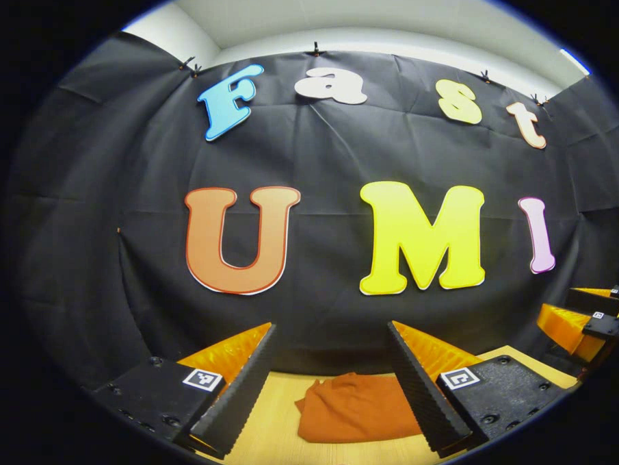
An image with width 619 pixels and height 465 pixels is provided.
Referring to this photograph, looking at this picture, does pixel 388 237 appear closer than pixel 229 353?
No

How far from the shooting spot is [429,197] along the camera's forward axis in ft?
1.464

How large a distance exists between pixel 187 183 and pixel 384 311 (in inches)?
25.54

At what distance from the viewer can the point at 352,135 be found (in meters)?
0.490

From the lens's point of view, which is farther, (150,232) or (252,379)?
(150,232)

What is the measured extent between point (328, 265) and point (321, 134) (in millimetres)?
365

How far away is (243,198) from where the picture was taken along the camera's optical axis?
0.529m

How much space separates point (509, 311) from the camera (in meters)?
0.380

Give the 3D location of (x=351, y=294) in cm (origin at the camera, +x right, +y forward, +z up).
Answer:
(9.1, 45.7, -15.4)

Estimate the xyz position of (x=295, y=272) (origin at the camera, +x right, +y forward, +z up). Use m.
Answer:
(-0.032, 0.485, -0.101)

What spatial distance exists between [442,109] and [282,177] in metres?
0.533

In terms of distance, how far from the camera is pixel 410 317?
43.0cm

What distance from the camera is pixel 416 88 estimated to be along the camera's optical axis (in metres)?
0.479

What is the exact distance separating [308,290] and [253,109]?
0.590 meters

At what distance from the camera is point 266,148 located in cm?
52.9

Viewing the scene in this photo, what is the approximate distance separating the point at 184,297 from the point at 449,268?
0.684 metres

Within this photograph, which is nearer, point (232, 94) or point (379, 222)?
point (379, 222)

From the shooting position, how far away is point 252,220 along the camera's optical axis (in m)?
0.518

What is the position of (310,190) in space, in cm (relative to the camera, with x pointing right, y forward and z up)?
(0.2, 49.9, 11.0)

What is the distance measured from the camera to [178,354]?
0.541 metres

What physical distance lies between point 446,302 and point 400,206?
0.930 ft
